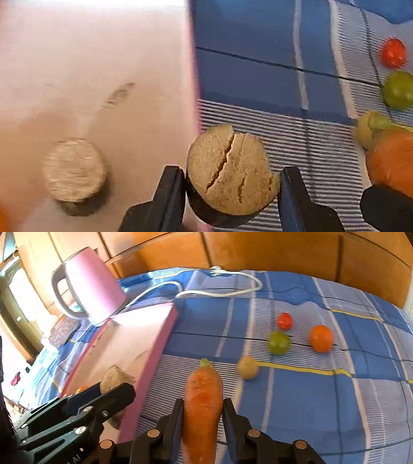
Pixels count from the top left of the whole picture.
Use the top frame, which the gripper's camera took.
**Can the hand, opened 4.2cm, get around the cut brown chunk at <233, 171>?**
Yes.

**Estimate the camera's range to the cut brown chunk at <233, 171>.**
11.1cm.

